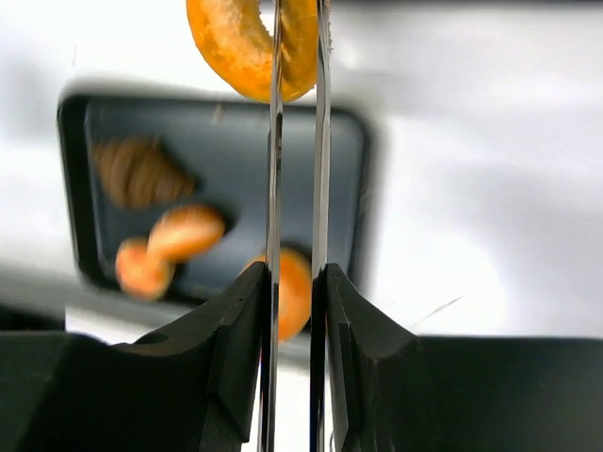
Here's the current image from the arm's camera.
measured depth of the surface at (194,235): 364mm.
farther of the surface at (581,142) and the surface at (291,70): The surface at (581,142).
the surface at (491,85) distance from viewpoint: 304mm.
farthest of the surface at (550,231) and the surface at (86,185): The surface at (86,185).
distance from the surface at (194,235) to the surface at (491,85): 299mm.
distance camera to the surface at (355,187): 355mm.
